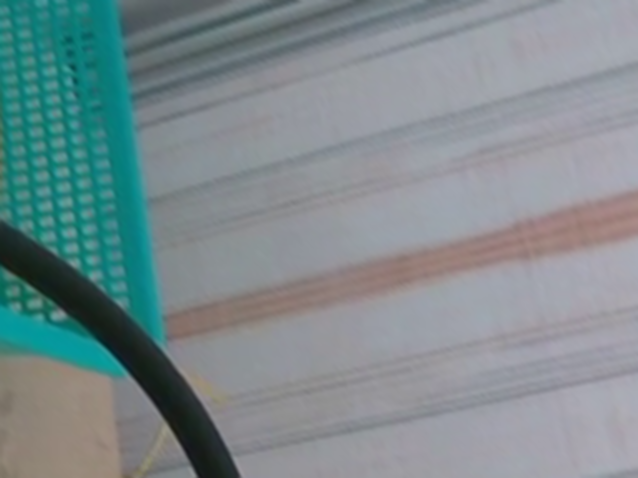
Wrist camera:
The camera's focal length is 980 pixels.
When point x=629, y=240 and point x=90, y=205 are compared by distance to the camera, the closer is point x=90, y=205.
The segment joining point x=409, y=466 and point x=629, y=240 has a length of 25cm.
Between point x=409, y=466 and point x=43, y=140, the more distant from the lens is point x=409, y=466.
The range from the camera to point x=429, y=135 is 83cm.
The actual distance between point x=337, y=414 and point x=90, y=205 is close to 28cm.
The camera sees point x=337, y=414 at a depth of 79cm.
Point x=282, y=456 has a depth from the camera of 79cm.
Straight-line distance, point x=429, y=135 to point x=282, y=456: 29cm.
